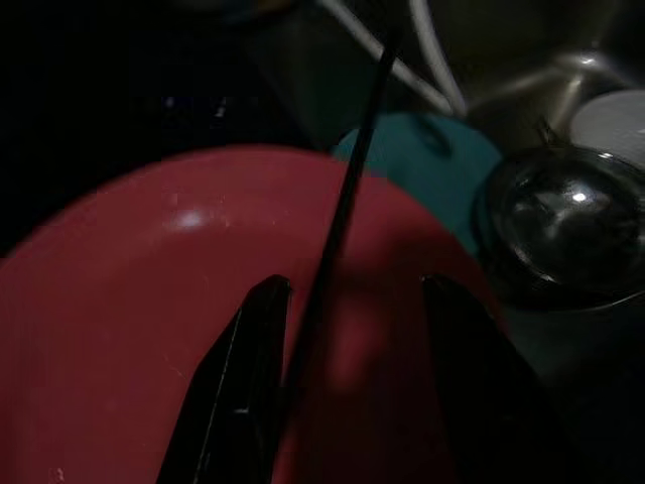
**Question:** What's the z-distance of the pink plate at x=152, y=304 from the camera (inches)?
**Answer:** 6.9 in

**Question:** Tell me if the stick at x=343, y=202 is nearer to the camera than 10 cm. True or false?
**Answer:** false

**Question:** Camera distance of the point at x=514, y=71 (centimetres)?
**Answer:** 51.6 cm

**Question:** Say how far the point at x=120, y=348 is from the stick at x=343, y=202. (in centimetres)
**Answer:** 11.1 cm

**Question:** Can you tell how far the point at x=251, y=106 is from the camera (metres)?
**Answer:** 0.262 m

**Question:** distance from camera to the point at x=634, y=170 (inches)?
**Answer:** 15.0 in

